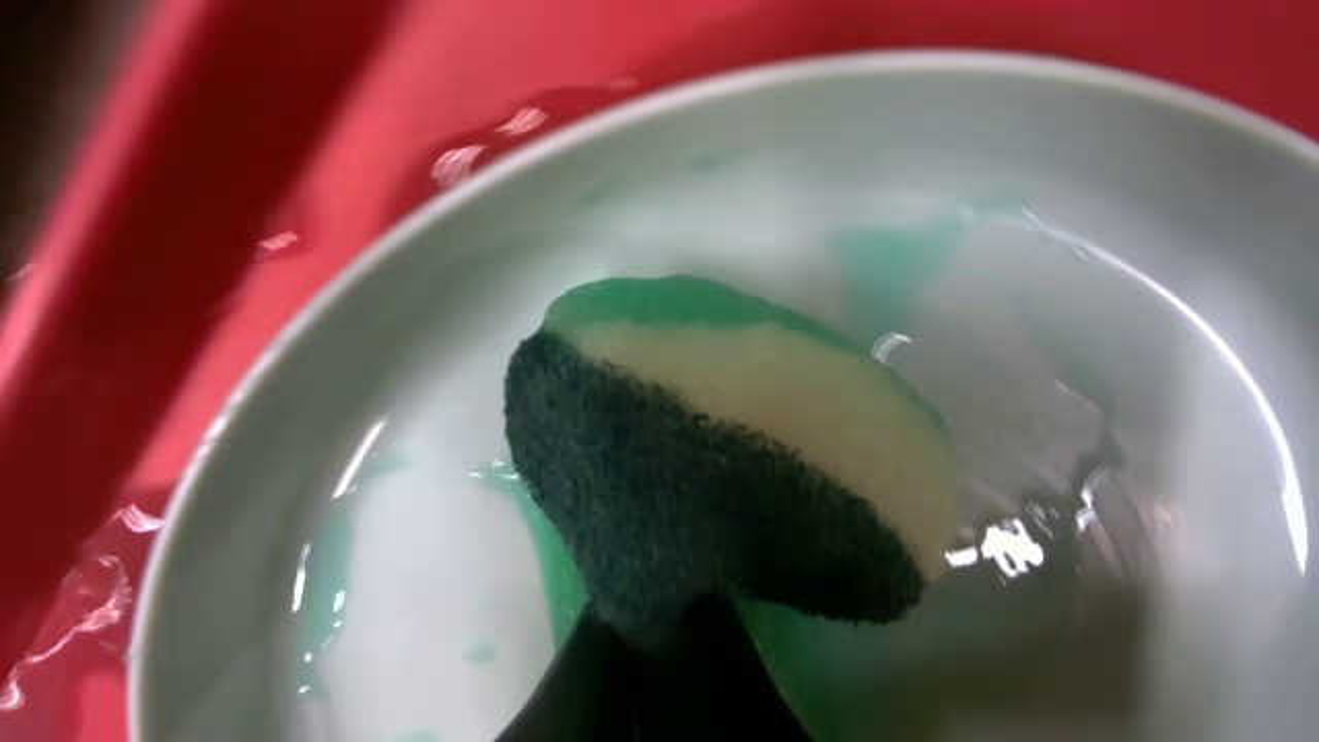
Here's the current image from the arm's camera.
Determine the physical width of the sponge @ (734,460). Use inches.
About 1.6 in.
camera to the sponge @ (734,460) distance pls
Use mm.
About 79 mm.
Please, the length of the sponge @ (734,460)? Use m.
About 0.058 m.
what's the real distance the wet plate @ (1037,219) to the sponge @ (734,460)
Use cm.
About 5.2 cm.
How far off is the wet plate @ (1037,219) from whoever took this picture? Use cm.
About 8.7 cm.
